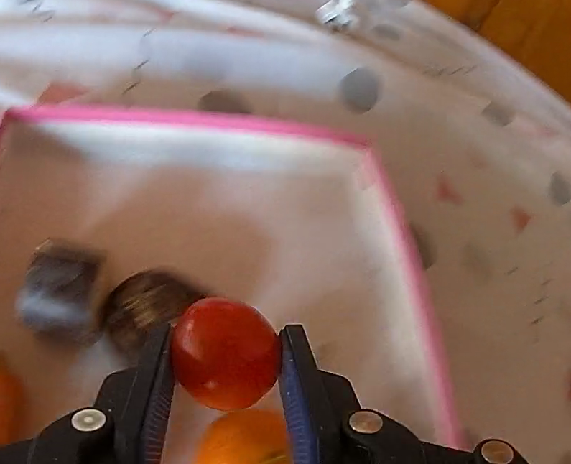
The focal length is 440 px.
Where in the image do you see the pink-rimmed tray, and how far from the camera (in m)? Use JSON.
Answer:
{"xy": [401, 238], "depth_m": 0.204}

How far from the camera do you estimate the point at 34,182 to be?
18.2 cm

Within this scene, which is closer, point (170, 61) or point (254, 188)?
point (254, 188)

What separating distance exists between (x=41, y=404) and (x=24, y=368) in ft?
0.052

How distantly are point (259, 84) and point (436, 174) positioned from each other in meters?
0.135

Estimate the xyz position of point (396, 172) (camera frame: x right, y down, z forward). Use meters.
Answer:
(0.072, -0.038, 0.277)

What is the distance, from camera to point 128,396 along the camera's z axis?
7.9 cm

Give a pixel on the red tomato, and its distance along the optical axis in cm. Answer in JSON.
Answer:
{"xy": [225, 353], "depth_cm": 10.3}

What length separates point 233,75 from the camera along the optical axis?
268 mm

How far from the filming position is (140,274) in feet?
0.521

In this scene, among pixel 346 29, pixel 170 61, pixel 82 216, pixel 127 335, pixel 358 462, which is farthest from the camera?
pixel 346 29

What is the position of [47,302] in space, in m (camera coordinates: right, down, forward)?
(-0.078, 0.024, 0.130)

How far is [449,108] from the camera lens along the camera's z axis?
1.034 ft

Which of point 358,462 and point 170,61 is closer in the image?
point 358,462

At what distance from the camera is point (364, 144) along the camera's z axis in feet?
0.753

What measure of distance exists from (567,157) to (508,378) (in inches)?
9.49

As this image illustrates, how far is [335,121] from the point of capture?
0.921ft

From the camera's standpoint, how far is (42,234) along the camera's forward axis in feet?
0.562

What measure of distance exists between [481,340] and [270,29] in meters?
0.240
